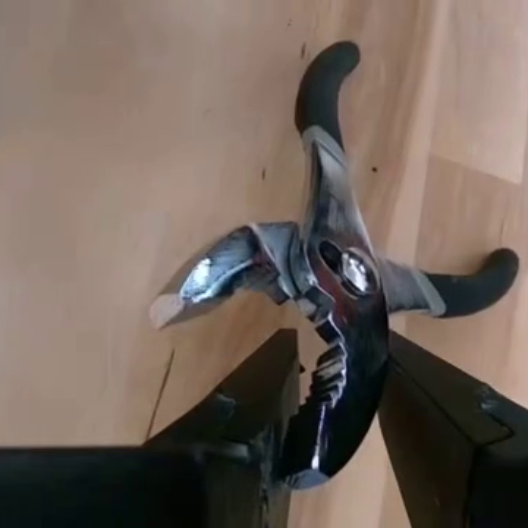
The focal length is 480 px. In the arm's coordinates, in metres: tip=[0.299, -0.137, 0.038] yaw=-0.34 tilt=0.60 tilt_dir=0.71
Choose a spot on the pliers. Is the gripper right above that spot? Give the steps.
Pliers: pixel (335, 385)
Spot straight below the gripper: (281, 351)
Gap right in the picture ≈ -0.010 m (measured in the arm's xy plane; from this camera angle, the point appears right of the landing spot)
Gap up in the picture ≈ -0.006 m
Picture right, in the arm's axes = (cos(yaw), sin(yaw)) = (cos(-0.34), sin(-0.34)) = (0.943, -0.333)
Picture up, in the arm's axes = (-sin(yaw), cos(yaw)) = (0.333, 0.943)
Move = gap right · picture right + gap up · picture up = -0.010 · (0.943, -0.333) + (-0.006) · (0.333, 0.943) = (-0.011, -0.002) m
New position = tip + move = (0.299, -0.137) + (-0.011, -0.002) = (0.288, -0.139) m
Distance to move = √((-0.011)² + (-0.002)²) = 0.011 m
Lined up (within 0.02 m)? 0.011 < 0.02, so yes
